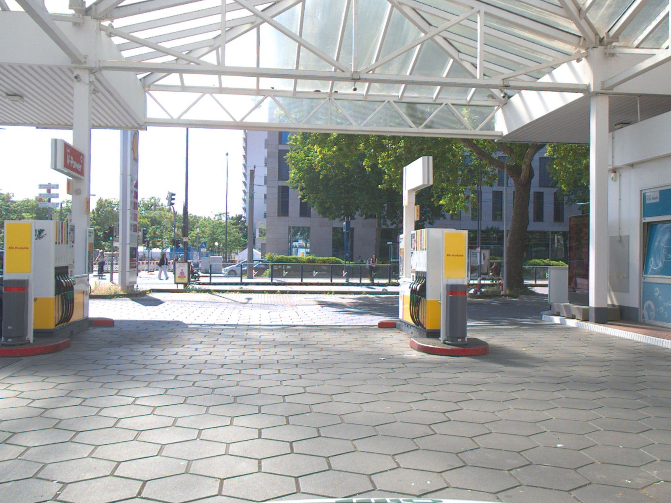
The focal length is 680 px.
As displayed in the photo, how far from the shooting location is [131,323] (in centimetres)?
1469

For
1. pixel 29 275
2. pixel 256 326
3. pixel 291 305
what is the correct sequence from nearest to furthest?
pixel 29 275 → pixel 256 326 → pixel 291 305

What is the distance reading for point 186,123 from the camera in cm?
1911

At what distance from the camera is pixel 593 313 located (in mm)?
14915

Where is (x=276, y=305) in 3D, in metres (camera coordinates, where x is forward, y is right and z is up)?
(22.34, -1.95, -1.68)

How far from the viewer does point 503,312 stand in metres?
18.8

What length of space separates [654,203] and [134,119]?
43.2ft

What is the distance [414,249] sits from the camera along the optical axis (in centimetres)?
1286

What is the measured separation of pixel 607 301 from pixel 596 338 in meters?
2.46

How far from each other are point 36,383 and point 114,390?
1.09 meters

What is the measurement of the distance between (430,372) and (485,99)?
13.1m

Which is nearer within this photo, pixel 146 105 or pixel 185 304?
pixel 146 105

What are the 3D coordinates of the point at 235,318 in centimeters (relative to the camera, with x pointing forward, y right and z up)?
(1638, -240, -154)

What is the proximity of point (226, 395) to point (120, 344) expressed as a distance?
4428 millimetres

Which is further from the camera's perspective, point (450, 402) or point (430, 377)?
point (430, 377)

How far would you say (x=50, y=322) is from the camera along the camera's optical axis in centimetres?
1103

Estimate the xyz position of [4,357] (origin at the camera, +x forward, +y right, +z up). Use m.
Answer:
(9.66, -4.66, -1.42)

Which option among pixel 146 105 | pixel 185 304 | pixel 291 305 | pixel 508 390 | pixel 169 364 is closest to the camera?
pixel 508 390

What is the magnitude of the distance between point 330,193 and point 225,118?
43007mm

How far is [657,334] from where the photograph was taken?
12315 mm

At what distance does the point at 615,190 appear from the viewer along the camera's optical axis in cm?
1586

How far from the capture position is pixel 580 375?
334 inches

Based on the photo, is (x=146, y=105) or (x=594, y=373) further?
(x=146, y=105)
